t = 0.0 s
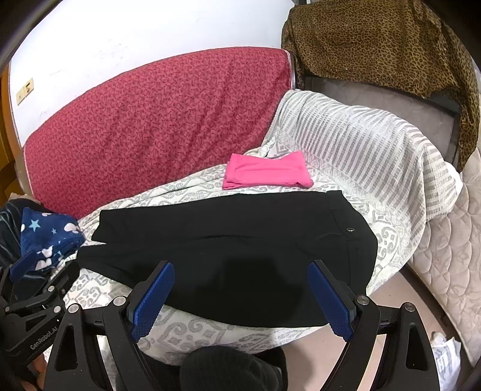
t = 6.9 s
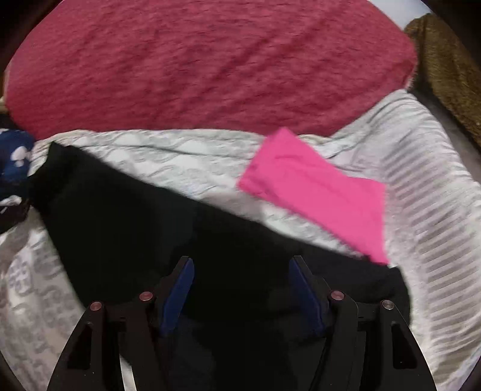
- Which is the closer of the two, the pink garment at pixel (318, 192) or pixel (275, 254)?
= pixel (275, 254)
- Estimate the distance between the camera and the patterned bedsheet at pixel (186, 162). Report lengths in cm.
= 32.7
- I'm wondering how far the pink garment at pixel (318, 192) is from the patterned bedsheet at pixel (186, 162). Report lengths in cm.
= 25.3
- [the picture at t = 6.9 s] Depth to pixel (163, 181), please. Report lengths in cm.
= 29.3
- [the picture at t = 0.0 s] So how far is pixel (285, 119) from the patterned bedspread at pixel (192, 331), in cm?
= 71.5
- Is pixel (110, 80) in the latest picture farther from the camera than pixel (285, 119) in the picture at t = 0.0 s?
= no
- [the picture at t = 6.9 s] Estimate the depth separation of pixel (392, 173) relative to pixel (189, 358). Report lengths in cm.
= 17.8
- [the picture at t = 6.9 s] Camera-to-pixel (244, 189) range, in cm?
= 32.4
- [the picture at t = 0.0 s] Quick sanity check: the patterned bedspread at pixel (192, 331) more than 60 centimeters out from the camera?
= no
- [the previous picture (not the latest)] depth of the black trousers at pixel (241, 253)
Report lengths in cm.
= 36.9
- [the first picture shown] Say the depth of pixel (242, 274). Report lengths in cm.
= 32.9
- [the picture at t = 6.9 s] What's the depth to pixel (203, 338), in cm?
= 16.2
